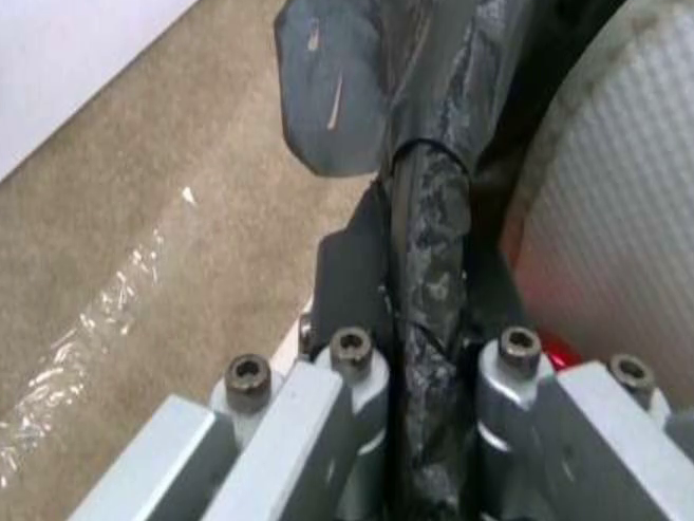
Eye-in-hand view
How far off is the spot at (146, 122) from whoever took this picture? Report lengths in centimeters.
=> About 71.7 cm from the camera.
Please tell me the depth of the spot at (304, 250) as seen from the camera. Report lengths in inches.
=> About 29.3 in from the camera.
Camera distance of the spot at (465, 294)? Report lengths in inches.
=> That's 4.1 in.
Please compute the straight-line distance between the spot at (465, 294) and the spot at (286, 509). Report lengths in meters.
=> That's roughly 0.052 m.
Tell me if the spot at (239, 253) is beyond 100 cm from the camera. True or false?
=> False
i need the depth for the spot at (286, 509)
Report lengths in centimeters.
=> 6.9 cm, roughly.
